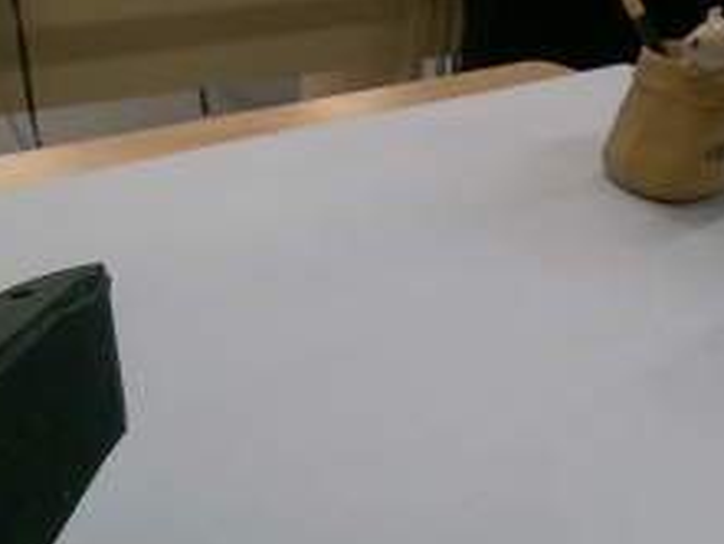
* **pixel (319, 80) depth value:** 2.277 meters.
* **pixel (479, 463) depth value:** 0.229 meters.
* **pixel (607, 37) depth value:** 1.265 meters.
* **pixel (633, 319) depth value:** 0.304 meters.
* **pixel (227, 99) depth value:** 2.633 meters.
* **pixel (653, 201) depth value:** 0.411 meters.
